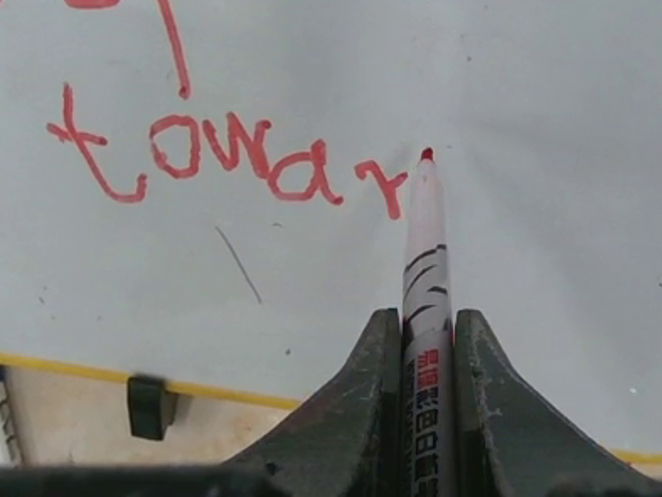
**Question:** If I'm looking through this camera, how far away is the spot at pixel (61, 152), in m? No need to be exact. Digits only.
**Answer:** 0.23

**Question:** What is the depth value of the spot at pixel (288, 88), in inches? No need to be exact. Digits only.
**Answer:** 8

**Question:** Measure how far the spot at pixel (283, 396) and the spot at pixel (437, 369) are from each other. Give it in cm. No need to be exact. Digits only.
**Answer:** 18

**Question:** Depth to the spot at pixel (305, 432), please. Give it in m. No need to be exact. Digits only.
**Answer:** 0.09

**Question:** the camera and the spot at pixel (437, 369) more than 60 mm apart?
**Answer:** Yes.

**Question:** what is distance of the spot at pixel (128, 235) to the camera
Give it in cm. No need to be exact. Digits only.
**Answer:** 25

